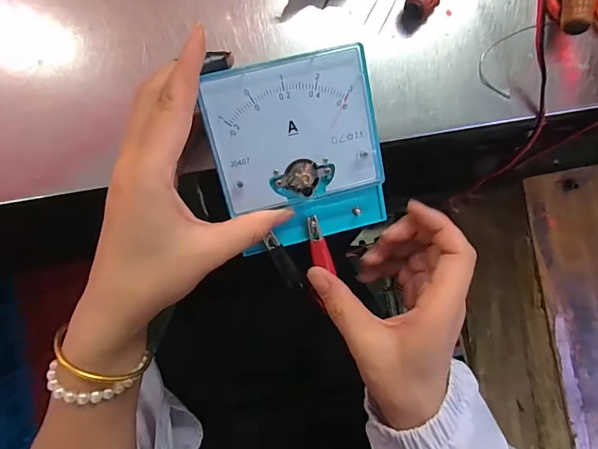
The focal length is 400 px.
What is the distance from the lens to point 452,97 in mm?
283

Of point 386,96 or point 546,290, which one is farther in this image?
point 546,290

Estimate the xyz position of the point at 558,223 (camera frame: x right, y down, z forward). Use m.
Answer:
(0.269, -0.002, 0.414)

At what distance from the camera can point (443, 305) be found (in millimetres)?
241

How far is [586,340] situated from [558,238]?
11.0 centimetres

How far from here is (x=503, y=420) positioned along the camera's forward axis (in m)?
0.552

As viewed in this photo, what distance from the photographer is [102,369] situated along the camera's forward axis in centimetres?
23.2

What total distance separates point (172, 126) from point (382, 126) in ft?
0.477

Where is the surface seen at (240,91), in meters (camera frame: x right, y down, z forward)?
(-0.033, -0.076, 0.225)

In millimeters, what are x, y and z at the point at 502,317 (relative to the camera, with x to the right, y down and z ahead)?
(252, 113, 501)

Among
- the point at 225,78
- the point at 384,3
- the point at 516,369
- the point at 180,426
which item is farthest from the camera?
the point at 516,369

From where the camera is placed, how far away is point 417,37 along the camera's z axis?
0.929 ft

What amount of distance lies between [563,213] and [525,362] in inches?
7.04

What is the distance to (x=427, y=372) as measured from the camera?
248 mm

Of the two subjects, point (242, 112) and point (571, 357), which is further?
point (571, 357)

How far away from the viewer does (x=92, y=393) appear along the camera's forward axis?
9.30 inches

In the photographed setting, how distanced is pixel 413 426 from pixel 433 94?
22.2 centimetres

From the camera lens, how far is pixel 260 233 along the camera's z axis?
238 millimetres

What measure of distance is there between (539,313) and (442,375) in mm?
239

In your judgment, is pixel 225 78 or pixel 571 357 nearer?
pixel 225 78

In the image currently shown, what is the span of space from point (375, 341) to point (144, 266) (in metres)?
0.142

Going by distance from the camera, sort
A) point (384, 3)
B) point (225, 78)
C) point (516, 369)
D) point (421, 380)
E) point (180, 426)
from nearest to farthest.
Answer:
point (225, 78) → point (421, 380) → point (384, 3) → point (180, 426) → point (516, 369)

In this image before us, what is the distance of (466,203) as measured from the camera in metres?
0.530
